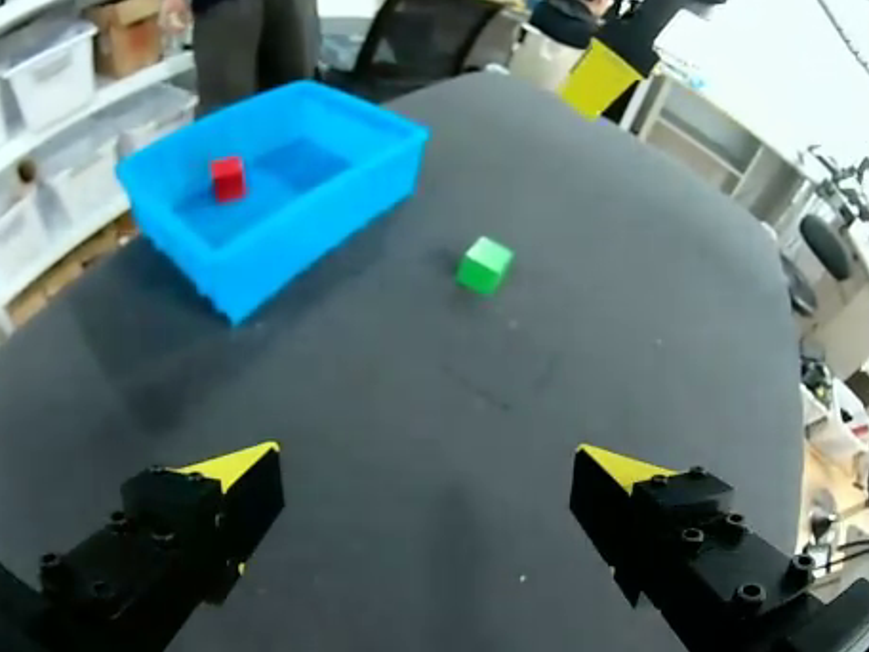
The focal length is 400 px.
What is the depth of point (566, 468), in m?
0.24
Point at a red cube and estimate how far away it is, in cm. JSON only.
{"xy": [225, 170], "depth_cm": 31.2}
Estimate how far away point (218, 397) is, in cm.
22.2
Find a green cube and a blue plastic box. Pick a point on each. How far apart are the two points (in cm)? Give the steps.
Green cube: at (488, 260), depth ≈ 30.7 cm
Blue plastic box: at (330, 159), depth ≈ 39.7 cm
Difference in the image plane ≈ 19.1 cm
Depth difference = 39.7 − 30.7 = 9.0 cm
Total distance = √(difference in the image plane² + depth difference²) = √(19.1² + 9.0²) = 21.1 cm
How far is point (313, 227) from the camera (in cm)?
27.8
